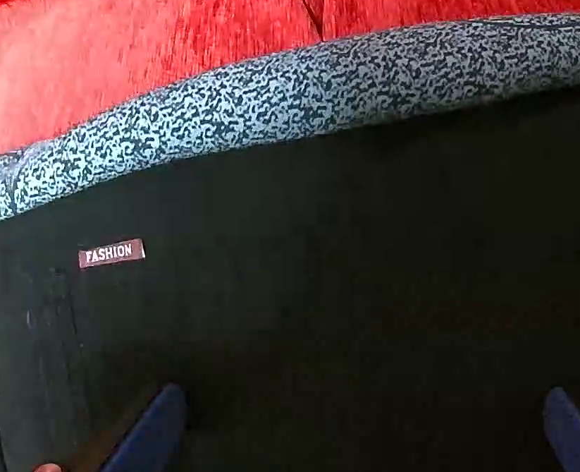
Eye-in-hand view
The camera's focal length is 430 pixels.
the spot at (357, 85) depth (from camera) ... 11.4 centimetres
direct distance the spot at (373, 155)–the spot at (130, 104) ... 7.7 centimetres
which nearer the spot at (151, 54) or the spot at (373, 155) ... the spot at (373, 155)
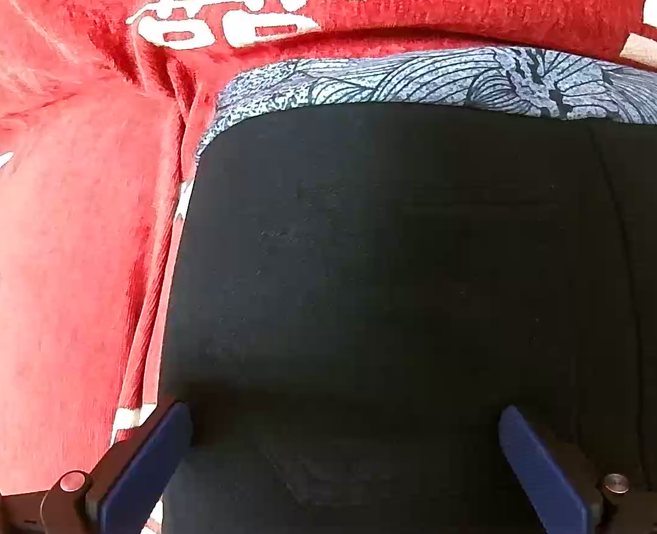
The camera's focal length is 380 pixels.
the spot at (452, 201) depth (from camera) ... 11.9 centimetres
direct distance the spot at (408, 500)–the spot at (184, 281) ... 10.0 centimetres
which nearer the spot at (223, 422) or the spot at (227, 131) ... the spot at (223, 422)
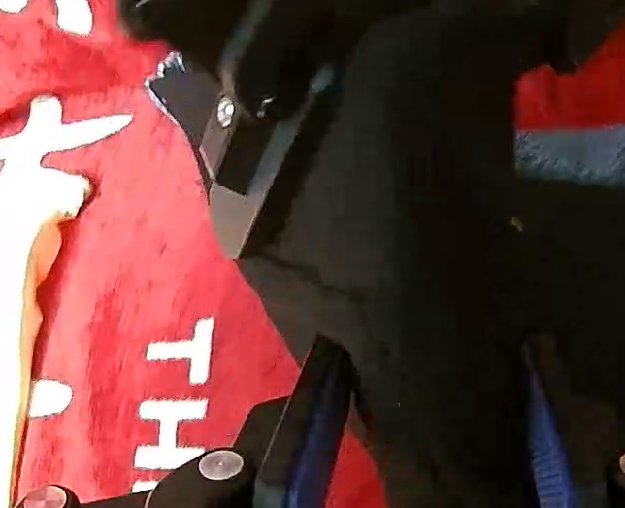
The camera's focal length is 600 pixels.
the spot at (375, 271) depth (from camera) ... 10.2 centimetres
direct distance the spot at (375, 271)–the spot at (577, 308) ... 14.0 centimetres
which nearer the spot at (83, 201) or the spot at (59, 452) ... the spot at (59, 452)
